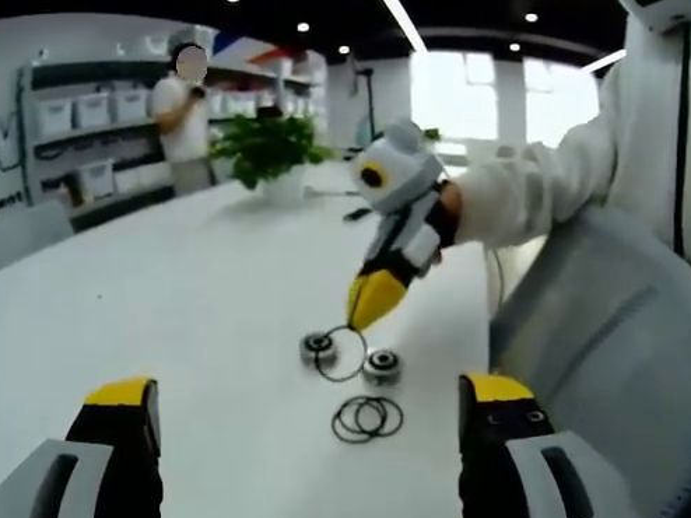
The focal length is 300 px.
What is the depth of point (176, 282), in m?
0.495
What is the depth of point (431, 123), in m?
4.615
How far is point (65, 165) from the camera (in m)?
1.853
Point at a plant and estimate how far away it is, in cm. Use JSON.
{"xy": [263, 147], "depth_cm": 84.2}
